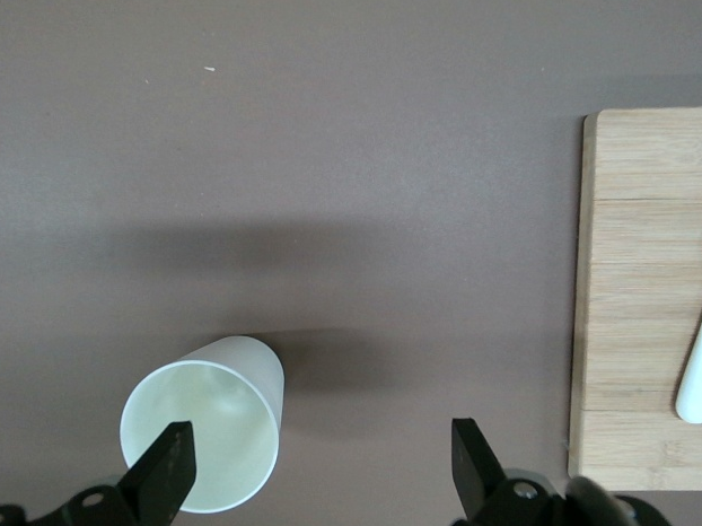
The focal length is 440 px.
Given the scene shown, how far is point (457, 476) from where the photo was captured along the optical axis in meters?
0.139

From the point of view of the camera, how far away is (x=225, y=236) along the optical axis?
275mm

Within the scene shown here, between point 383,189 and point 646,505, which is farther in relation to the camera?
point 383,189

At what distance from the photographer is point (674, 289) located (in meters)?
0.261

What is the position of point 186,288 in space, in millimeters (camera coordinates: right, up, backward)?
(-105, -16, -278)

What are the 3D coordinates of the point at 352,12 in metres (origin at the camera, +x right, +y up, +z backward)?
(0.001, 0.149, -0.260)

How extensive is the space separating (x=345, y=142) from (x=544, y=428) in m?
0.226

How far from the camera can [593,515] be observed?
94 millimetres

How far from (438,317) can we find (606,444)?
13.3 centimetres

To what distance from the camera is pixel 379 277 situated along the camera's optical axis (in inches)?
10.89

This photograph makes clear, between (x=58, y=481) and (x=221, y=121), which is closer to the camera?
(x=221, y=121)

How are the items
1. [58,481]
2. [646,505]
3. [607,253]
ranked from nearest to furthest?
1. [646,505]
2. [607,253]
3. [58,481]

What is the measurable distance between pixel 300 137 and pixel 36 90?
6.45 inches

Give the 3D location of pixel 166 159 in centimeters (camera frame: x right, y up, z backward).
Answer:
(-11.4, 6.4, -27.0)

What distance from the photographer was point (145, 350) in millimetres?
283

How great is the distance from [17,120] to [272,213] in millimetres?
167

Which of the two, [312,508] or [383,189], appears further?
[312,508]

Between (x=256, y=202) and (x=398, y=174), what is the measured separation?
0.295 ft

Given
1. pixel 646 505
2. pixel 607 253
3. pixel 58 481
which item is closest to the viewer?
pixel 646 505

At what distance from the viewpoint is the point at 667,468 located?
27.4cm

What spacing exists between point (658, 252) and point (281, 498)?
28.7 centimetres

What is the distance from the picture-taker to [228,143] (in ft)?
0.881

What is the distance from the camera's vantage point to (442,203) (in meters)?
0.272
